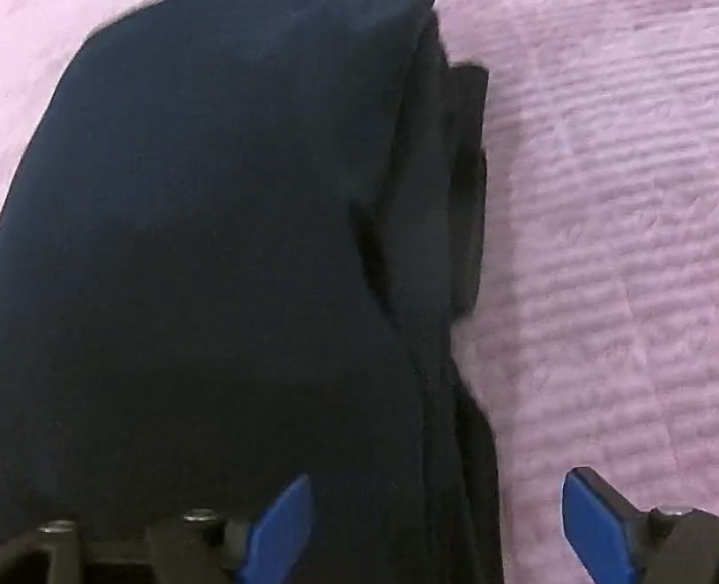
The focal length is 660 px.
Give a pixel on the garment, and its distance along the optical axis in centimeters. (221, 239), 24 cm
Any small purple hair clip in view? No
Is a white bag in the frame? No
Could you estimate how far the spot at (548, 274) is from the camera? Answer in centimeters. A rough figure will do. Roughly 27 cm
